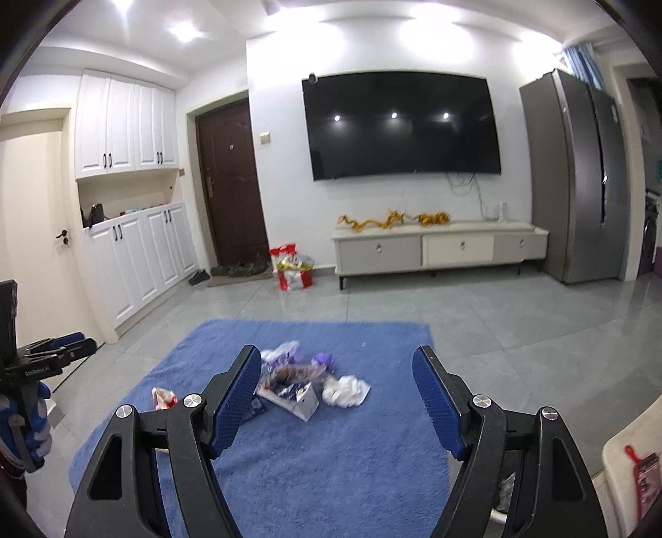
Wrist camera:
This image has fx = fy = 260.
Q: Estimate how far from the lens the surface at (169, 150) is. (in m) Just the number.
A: 2.07
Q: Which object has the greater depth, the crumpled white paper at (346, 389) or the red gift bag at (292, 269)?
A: red gift bag
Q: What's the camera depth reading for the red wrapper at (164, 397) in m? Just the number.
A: 0.34
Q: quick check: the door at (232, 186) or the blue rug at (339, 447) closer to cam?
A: blue rug
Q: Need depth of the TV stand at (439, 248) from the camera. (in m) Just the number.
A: 1.73
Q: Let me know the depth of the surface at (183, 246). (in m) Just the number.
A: 2.48
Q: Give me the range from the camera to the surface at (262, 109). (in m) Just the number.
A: 1.71
